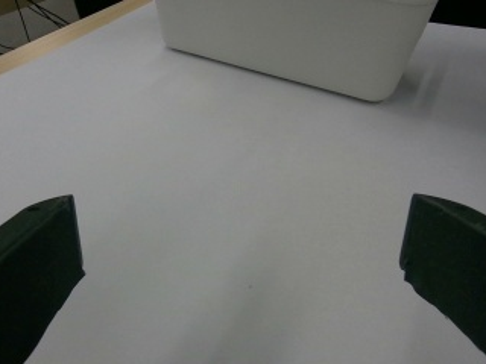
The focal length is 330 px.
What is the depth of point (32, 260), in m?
0.069
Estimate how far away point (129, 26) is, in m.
0.459
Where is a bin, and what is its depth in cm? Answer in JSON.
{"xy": [293, 38], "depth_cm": 30.7}
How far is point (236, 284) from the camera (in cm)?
19.1
